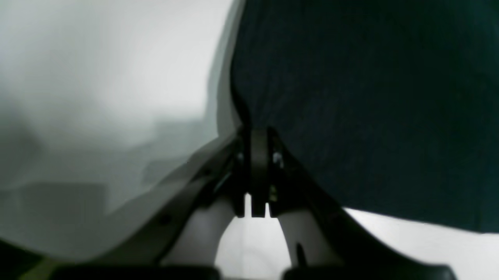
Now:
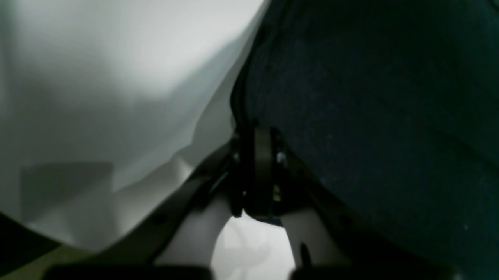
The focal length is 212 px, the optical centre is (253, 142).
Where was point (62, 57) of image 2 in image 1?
out of view
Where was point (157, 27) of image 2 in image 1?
out of view
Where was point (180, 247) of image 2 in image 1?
on the gripper
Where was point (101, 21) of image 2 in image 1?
out of view
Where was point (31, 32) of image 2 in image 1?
out of view
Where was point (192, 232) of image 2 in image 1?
on the gripper
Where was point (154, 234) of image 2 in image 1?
on the gripper
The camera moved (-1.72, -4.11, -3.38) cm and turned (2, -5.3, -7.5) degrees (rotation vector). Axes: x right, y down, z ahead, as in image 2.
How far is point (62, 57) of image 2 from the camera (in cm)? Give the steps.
Match in image 1: out of view, so can't triangulate
Depth by eye ≈ 12.6 cm
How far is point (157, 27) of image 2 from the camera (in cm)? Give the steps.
Match in image 1: out of view, so can't triangulate
Depth by eye ≈ 13.4 cm
